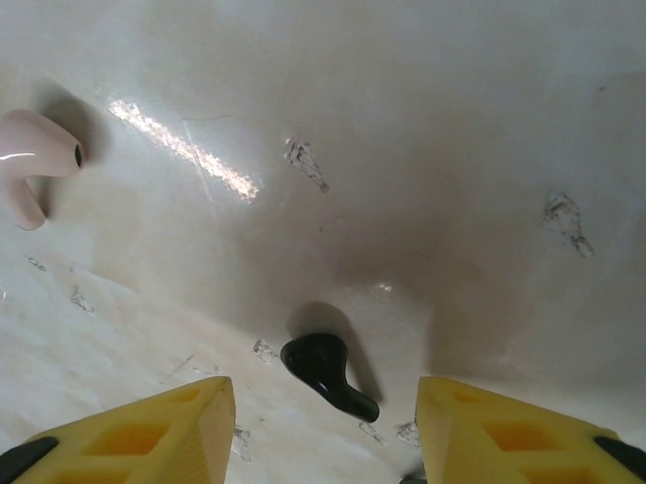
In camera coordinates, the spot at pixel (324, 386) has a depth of 9.4 cm.
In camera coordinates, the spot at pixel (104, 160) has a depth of 9.1 cm.
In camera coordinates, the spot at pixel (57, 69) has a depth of 8.3 cm.
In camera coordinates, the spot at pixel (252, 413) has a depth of 12.0 cm.
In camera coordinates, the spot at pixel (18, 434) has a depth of 15.2 cm.
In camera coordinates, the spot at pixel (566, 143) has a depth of 7.1 cm.
